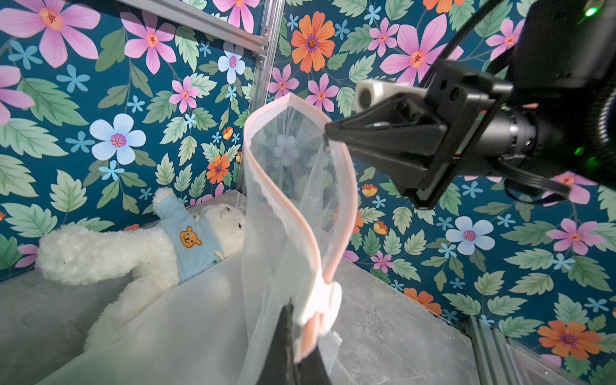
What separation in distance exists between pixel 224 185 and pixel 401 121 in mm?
616

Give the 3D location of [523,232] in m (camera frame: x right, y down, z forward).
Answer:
(0.463, 0.075, 0.439)

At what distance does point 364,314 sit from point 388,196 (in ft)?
0.88

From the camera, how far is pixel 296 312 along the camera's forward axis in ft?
0.28

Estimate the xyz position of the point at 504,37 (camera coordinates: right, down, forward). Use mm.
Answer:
(349, -246, 361)

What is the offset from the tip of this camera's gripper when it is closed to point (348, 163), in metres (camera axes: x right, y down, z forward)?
(0.036, -0.070, 0.056)

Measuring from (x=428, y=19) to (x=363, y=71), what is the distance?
0.447ft

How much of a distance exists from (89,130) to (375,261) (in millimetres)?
681

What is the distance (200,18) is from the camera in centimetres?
39.0

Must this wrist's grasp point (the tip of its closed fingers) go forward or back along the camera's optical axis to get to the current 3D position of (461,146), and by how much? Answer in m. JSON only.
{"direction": "forward", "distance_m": 0.054}

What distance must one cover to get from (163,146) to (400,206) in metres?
0.57

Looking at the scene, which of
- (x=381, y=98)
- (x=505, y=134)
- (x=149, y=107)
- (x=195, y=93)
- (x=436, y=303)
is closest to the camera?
(x=505, y=134)

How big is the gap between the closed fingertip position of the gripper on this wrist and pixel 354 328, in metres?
0.39

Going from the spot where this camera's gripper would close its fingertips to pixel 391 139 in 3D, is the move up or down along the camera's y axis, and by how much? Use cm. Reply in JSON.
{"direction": "up", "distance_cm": 8.5}

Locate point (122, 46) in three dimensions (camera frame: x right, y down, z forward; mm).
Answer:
(-280, -220, 343)

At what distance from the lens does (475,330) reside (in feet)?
1.62

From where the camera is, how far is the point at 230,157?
66.1 centimetres

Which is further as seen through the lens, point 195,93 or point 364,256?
point 364,256

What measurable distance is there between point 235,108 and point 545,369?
2.999ft

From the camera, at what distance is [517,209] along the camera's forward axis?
43.4 centimetres

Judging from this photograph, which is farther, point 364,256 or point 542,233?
point 364,256

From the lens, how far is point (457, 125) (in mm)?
136

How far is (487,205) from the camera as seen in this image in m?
0.46

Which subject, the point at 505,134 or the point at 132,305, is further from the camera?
the point at 132,305

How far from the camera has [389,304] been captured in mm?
487

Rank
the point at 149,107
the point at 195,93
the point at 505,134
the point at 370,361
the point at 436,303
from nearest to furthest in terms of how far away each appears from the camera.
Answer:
the point at 505,134, the point at 370,361, the point at 149,107, the point at 195,93, the point at 436,303

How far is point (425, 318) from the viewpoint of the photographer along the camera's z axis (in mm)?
482
